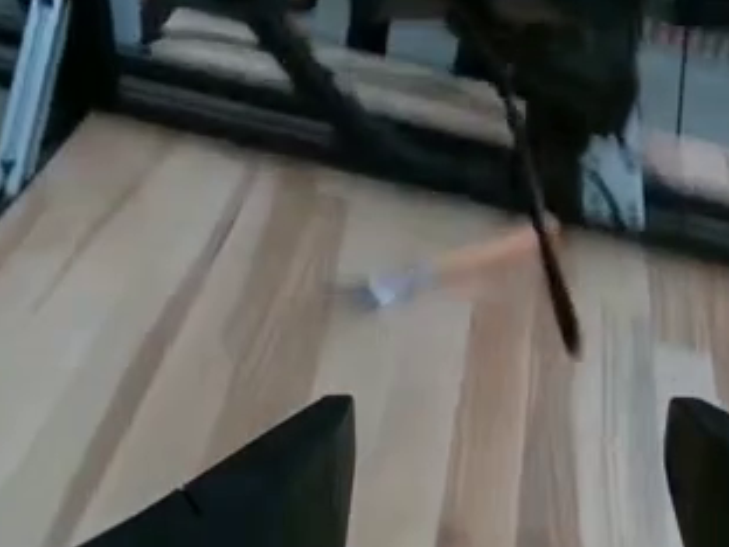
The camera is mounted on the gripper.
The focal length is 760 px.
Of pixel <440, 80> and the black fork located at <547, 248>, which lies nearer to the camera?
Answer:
black fork located at <547, 248>
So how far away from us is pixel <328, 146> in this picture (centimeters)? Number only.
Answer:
60.7
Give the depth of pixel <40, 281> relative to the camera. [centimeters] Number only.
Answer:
49.5
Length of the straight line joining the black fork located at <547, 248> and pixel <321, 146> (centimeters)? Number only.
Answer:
19.4
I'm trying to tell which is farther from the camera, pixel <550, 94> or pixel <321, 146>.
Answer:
pixel <321, 146>
